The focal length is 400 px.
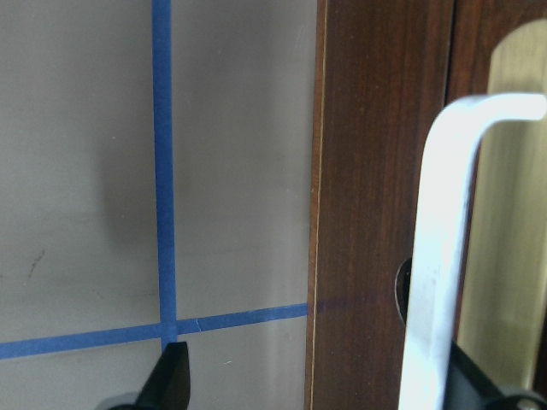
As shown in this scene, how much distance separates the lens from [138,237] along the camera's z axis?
233 millimetres

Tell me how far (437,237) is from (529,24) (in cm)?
6.7

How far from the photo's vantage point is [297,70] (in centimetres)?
24.7

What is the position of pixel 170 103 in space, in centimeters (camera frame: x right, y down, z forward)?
(-6.1, -5.7, 22.5)

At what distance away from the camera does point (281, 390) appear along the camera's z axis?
293mm

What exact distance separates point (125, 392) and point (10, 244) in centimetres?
11.5

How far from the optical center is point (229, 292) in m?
0.262

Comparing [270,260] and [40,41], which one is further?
[270,260]

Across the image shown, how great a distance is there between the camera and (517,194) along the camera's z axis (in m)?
0.117

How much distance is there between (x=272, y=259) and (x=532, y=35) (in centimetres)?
19.3

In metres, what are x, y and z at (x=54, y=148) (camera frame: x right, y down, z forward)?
(-0.118, -0.030, 0.209)

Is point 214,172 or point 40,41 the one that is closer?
point 40,41

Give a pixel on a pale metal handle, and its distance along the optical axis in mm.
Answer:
[436,257], 123 mm

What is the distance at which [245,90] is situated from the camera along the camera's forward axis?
0.783 ft

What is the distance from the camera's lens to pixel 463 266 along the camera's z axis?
0.139 meters

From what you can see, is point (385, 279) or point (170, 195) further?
point (170, 195)

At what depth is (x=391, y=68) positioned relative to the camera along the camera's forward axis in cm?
18.6

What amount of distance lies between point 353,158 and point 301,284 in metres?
0.106
